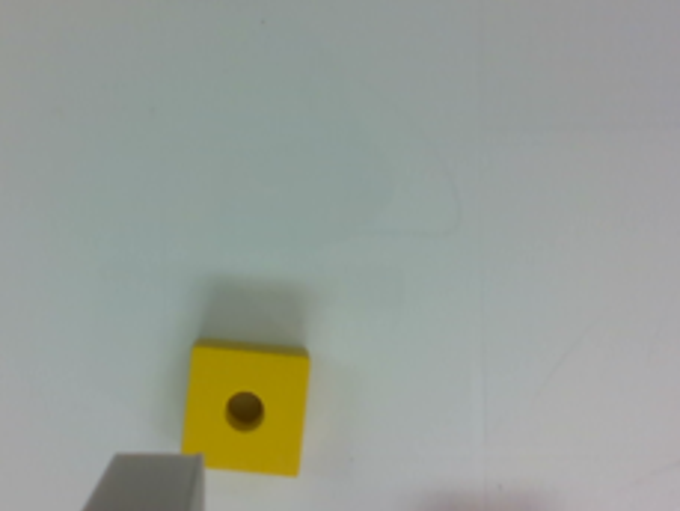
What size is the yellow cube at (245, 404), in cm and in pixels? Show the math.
Actual size ≈ 4.9 cm
Edges: (240, 468), (251, 346)
Size in pixels = √((251 - 240)² + (468 - 346)²) = 122 px
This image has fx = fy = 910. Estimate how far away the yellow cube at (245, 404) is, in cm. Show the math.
Depth = focal length × actual size / size in pixels = 910 × 4.9 / 122 = 36.5 cm
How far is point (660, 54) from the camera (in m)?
0.393
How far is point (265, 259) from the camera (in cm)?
39.5
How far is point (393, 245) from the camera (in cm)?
39.5
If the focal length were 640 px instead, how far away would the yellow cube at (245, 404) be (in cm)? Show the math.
Depth = focal length × actual size / size in pixels = 640 × 4.9 / 122 = 25.7 cm
